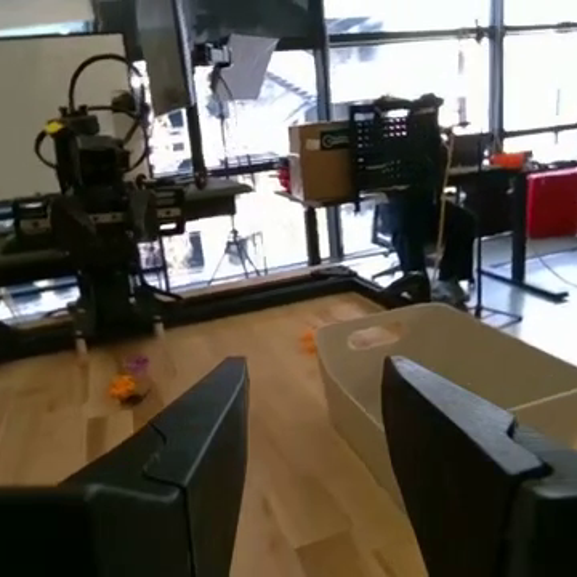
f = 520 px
- left or right for the white bin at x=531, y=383
Use a full sentence.
- The lateral correction needed for the white bin is to the right.
- How far is the white bin in front of your fingers, counting only the direction they point? Use a full sentence.
- The approach-axis offset between the TCP and the white bin is 249 mm.
- Using the camera on my hand, how far up or down is the white bin from where I point? Use a full sentence.
- Looking through the wrist camera, the vertical separation between the gripper's forward line and the white bin is 150 mm down.
